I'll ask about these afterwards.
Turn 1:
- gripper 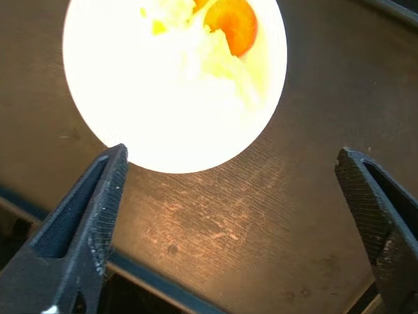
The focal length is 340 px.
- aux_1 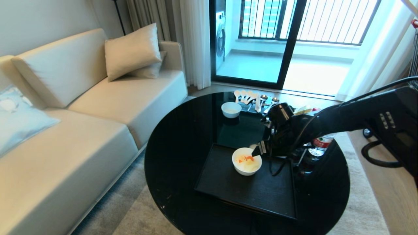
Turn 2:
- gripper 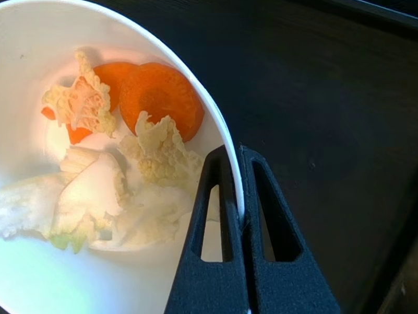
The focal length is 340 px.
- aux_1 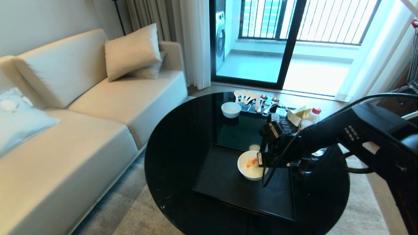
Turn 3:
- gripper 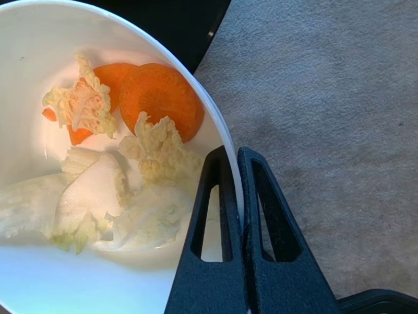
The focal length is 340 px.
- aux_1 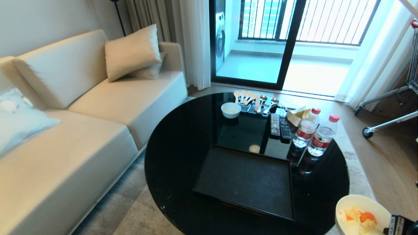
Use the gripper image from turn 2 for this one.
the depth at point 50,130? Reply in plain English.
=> Roughly 0.154m.
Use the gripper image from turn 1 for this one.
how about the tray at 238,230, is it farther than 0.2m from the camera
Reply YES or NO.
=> YES
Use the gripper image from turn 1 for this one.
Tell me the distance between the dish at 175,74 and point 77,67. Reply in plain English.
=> Straight line: 0.058m.
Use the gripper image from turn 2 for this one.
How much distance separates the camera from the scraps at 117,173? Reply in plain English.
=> The depth is 0.147m.
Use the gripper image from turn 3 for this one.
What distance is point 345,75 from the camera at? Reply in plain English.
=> Roughly 0.683m.
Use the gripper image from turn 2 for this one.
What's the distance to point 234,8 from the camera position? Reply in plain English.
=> The camera is 0.157m from point 234,8.
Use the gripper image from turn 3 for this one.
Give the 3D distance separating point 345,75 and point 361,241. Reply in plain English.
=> That's roughly 0.360m.
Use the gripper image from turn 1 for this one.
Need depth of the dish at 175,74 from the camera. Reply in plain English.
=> The dish at 175,74 sits about 0.214m away.
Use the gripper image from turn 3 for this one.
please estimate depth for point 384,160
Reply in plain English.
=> Roughly 0.699m.
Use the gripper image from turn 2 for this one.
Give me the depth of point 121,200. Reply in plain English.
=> Its depth is about 0.149m.
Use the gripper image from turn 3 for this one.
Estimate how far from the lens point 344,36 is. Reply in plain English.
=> I'd say 0.672m.
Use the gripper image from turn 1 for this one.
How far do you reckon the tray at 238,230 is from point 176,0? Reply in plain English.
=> Around 0.157m, point to point.
